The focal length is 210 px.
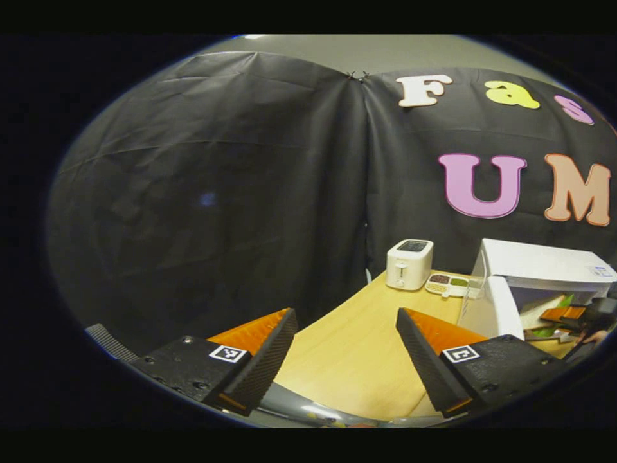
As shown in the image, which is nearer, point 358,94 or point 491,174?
point 491,174

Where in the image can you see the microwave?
[540, 263]

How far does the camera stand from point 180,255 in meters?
0.458

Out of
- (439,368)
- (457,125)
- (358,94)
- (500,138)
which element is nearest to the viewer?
(439,368)

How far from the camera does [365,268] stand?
932 mm

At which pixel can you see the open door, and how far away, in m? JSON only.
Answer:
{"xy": [497, 315], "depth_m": 0.144}

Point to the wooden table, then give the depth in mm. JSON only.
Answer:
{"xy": [354, 347], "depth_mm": 379}

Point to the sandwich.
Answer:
(544, 312)

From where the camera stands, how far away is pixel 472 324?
0.744 ft

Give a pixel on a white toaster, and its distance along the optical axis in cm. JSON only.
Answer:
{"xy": [409, 263], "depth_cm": 56.1}

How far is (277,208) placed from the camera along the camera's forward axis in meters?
0.611

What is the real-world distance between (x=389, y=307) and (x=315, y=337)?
236mm

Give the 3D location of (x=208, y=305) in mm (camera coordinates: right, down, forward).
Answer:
(-302, 236, 511)

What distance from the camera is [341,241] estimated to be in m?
0.819

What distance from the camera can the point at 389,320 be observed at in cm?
45.8

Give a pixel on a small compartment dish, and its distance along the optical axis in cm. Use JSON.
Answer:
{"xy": [448, 284], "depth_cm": 56.5}

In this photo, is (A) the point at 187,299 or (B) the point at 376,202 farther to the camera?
(B) the point at 376,202

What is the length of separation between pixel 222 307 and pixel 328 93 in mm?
916

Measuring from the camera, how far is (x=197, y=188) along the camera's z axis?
0.463 metres

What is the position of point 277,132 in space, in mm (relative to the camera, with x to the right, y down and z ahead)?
(-109, -340, 559)

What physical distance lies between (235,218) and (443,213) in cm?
70.3

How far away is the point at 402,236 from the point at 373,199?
0.219 m

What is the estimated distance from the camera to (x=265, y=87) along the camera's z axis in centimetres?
49.0
